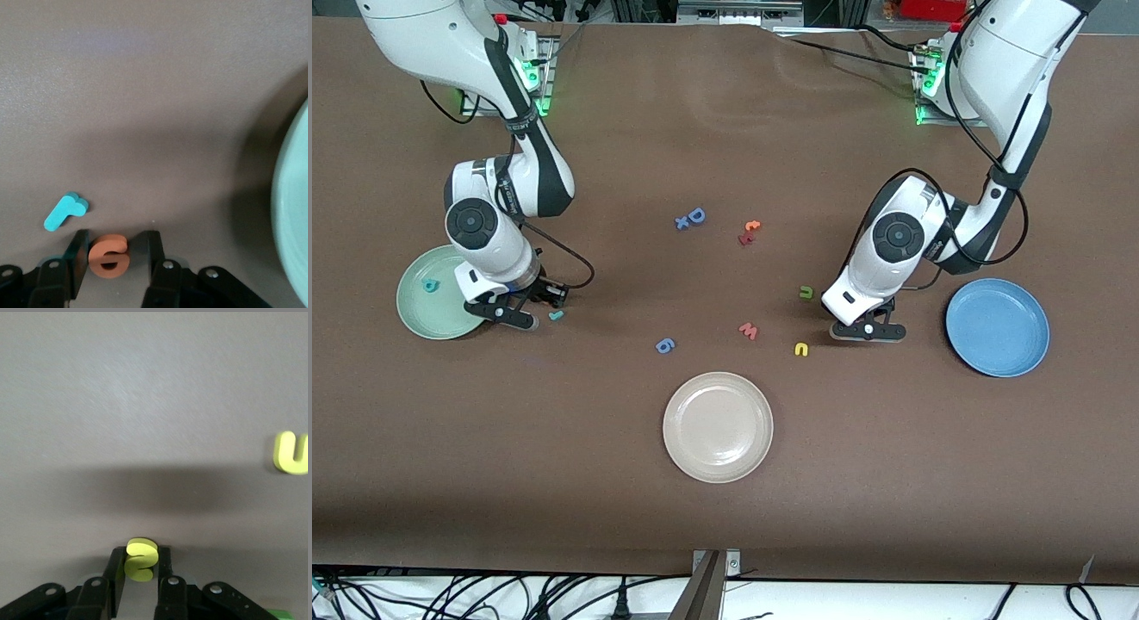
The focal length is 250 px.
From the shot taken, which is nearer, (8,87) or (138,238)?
(8,87)

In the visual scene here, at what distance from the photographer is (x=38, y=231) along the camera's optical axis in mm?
148

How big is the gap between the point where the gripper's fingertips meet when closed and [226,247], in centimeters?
6.9

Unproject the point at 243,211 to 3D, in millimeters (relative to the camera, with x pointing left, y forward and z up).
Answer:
(-57, 161, -36)

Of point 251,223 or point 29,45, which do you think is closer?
point 29,45

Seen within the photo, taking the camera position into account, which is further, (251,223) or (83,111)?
(251,223)

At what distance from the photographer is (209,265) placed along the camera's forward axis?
0.16 m

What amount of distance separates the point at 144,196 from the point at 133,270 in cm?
5.0

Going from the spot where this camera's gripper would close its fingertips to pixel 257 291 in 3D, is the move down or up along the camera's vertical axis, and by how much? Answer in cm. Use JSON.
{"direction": "down", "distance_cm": 3.2}

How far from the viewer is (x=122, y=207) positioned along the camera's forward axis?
6.01 inches

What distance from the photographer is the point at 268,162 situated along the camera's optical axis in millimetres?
159

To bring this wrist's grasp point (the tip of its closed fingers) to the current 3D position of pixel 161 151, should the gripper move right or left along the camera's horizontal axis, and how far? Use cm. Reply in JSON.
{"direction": "right", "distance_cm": 2.7}

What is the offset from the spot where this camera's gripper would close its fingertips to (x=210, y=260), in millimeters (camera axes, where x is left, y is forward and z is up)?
(-59, 1, -9)

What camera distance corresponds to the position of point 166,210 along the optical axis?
15.6 centimetres

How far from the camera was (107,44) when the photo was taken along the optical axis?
0.456 feet

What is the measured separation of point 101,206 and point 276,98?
12.4cm

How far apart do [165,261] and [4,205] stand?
0.333 feet

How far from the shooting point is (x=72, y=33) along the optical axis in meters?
0.14

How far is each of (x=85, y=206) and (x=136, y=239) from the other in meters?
0.04

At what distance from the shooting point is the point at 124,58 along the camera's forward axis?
0.14m

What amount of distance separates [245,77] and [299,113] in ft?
0.12

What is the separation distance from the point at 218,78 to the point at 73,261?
0.13m

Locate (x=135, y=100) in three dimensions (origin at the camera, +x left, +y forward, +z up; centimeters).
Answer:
(1.1, 14.5, 3.1)

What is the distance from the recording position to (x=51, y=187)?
14.6cm

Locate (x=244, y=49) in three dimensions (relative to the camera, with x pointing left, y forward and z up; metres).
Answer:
(-0.053, 0.148, 0.061)
